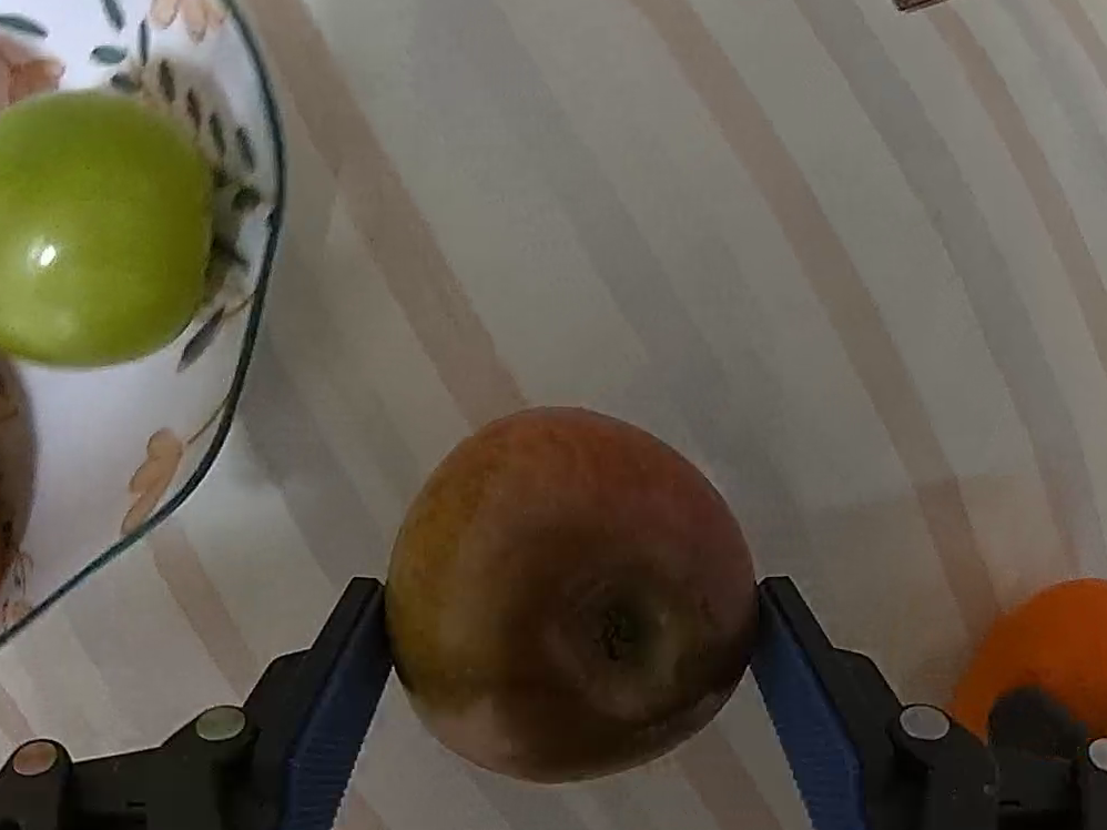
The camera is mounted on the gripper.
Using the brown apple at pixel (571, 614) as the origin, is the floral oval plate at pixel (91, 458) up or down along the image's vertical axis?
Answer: up
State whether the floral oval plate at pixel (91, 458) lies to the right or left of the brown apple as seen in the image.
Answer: left
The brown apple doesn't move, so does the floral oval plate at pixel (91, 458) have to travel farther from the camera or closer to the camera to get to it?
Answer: closer
